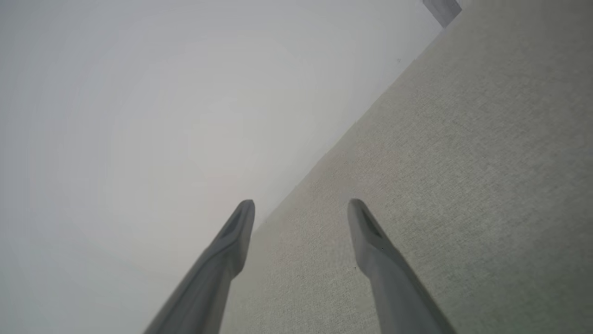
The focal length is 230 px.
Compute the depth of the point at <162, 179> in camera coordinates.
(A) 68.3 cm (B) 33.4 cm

(A)

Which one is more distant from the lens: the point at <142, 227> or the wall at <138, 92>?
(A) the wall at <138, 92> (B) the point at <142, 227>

(B)

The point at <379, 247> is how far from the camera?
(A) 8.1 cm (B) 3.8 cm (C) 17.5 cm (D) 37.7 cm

(A)

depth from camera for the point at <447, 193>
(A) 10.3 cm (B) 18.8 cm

(B)

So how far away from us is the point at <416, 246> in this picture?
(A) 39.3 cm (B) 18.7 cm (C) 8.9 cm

(B)

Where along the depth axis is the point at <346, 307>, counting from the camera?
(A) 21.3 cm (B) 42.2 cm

(A)

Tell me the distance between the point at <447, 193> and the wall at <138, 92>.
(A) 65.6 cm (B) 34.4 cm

(A)

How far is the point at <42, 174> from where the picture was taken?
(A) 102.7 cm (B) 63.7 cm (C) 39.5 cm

(B)

